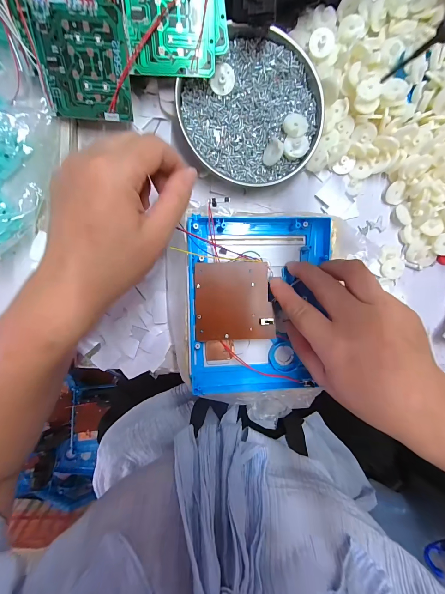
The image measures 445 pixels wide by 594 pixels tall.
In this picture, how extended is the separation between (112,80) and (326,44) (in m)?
0.201

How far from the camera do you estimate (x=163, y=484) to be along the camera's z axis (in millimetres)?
207

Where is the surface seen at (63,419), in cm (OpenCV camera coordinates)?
(-36.9, 28.3, 61.5)

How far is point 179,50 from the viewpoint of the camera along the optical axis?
0.709 feet

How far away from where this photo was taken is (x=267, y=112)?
259 millimetres

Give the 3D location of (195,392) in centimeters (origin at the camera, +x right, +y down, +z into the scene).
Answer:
(-2.5, 8.9, 24.7)

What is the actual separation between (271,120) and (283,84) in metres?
0.034

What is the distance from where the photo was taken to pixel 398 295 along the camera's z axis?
0.983 feet

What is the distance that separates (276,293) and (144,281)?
136 millimetres

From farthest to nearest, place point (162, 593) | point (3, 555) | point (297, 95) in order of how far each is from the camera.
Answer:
point (297, 95), point (3, 555), point (162, 593)

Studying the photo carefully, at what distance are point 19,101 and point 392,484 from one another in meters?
1.056

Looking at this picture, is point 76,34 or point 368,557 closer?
point 368,557

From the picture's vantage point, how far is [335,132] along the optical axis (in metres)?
0.267

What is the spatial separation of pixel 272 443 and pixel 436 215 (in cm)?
29.3

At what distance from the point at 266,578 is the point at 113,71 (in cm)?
37.5

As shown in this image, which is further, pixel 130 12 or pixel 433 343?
pixel 433 343

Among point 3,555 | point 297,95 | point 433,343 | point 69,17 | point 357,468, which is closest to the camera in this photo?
point 3,555

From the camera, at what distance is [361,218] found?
0.290m

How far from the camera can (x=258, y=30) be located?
0.792 feet

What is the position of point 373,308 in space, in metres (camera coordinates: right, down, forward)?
(0.104, 0.008, 0.183)

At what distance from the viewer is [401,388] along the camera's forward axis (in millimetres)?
174

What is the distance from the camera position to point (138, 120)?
0.260m

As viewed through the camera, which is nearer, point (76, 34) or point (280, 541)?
point (280, 541)
